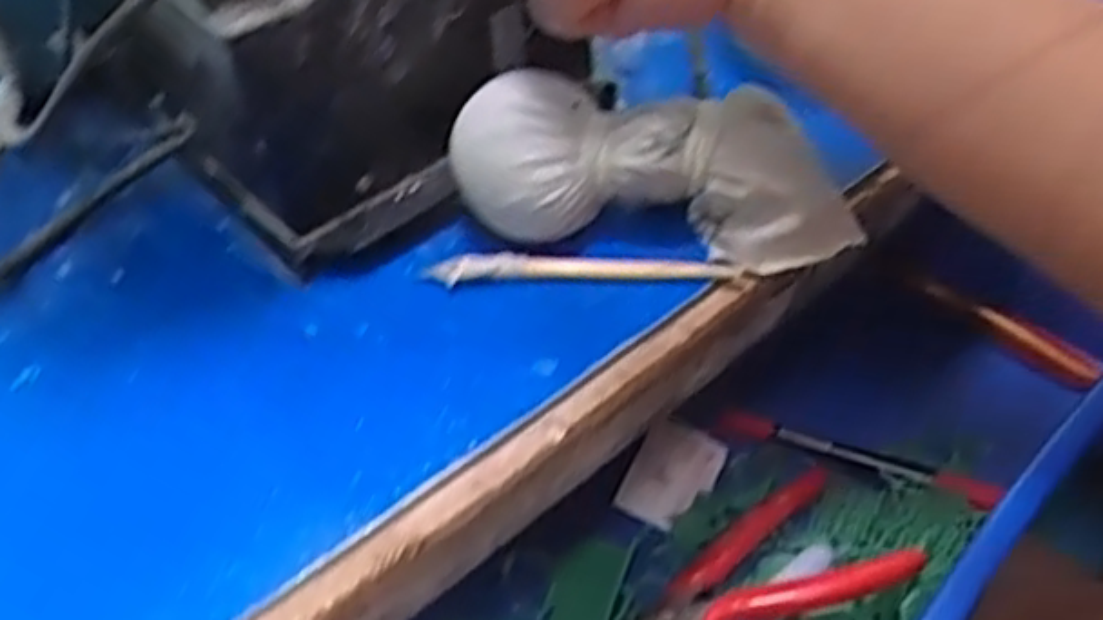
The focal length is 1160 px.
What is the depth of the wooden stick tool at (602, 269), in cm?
43.1
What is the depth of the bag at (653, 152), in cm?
43.4
